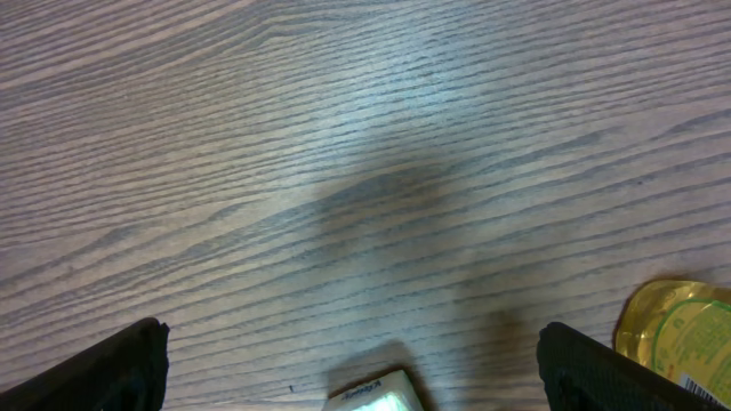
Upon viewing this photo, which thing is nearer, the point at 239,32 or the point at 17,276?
the point at 239,32

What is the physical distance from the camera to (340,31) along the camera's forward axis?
0.608ft

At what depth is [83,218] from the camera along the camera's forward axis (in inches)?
8.65

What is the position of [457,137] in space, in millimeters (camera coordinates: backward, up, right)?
(-186, 33, 48)

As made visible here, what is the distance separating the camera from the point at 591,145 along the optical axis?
178 millimetres

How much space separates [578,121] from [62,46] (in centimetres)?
27.8

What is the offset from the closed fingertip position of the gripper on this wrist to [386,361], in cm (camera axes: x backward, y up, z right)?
(-11.4, -5.4, 1.4)

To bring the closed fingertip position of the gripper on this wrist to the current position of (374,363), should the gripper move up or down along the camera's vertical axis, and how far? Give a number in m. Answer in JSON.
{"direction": "down", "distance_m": 0.056}

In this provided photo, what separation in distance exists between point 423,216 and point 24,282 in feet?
0.826

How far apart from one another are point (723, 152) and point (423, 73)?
0.474 feet

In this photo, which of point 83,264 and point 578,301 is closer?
point 578,301

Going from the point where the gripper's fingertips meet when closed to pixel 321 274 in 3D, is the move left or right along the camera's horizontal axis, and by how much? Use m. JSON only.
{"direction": "left", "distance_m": 0.022}

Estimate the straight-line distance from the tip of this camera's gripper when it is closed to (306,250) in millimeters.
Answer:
115

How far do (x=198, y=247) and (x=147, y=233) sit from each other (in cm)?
3.2

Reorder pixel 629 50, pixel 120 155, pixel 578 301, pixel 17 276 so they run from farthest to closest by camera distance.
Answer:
pixel 17 276
pixel 120 155
pixel 578 301
pixel 629 50

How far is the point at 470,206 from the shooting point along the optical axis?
19.0 cm

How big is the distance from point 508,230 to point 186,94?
186mm

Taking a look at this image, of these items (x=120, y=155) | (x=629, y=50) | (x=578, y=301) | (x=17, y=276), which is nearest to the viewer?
(x=629, y=50)

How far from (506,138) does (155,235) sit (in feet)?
0.660

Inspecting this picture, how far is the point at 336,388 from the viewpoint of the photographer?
0.707 feet

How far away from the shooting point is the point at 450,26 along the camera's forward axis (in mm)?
178

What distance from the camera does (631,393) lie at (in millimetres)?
64

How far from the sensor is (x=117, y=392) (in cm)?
7.6

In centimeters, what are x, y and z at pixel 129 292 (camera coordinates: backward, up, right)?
(-22.3, -5.4, -14.1)

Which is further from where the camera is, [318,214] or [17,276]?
[17,276]

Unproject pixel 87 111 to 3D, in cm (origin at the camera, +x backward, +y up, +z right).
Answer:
(-20.9, 5.3, -15.7)

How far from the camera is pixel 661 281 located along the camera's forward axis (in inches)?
7.14
